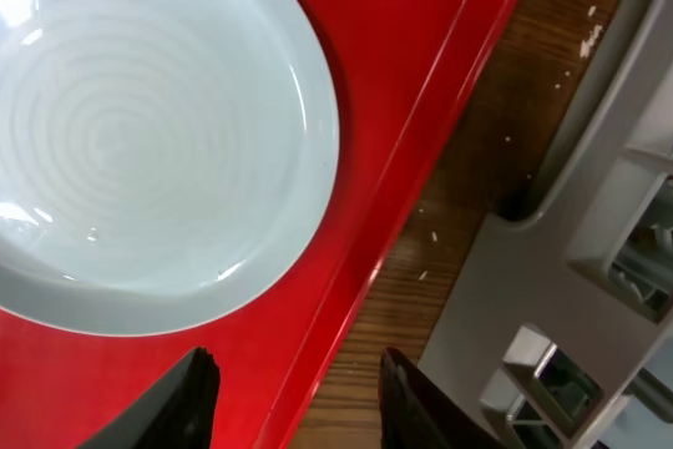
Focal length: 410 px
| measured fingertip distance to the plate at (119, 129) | 13 cm |
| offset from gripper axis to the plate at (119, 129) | left by 8 cm; up by 3 cm |
